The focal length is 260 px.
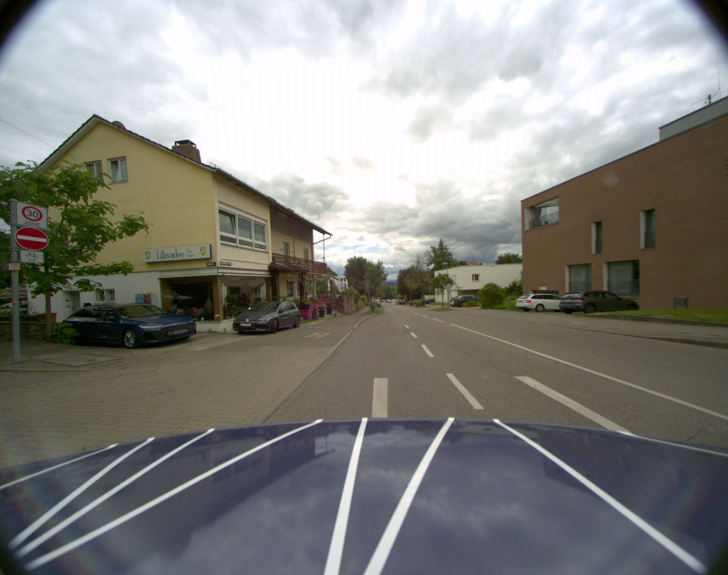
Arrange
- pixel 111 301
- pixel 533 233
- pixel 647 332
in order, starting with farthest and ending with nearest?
pixel 533 233 > pixel 111 301 > pixel 647 332

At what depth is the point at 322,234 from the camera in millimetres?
24633

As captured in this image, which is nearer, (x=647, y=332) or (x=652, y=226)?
(x=647, y=332)

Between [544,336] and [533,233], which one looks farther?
[533,233]

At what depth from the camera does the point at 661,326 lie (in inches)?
410

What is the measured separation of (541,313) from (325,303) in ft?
58.8

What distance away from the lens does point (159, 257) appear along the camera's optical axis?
37.5ft

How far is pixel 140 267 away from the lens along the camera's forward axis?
11.9 meters

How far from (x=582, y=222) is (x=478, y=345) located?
67.5 ft

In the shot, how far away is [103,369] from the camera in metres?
6.17

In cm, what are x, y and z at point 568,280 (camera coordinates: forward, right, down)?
(2261, 1796, -85)

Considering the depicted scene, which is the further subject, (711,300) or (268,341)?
(711,300)

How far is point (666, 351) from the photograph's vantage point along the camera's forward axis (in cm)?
706

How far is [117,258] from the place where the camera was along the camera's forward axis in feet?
39.5

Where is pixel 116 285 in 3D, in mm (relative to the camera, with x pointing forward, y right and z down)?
(12216, -11909, -207)

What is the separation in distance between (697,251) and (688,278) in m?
1.53

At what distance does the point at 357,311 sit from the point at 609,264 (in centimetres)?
2506

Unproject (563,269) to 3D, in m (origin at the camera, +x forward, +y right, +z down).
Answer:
(22.87, 17.73, -1.84)

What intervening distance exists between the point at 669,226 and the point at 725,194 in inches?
100

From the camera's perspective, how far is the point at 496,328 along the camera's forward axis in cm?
1260

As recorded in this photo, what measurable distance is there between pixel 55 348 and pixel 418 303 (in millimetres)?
44639

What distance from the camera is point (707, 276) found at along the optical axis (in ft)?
46.8

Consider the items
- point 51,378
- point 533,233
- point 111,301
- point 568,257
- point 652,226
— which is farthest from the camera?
point 533,233
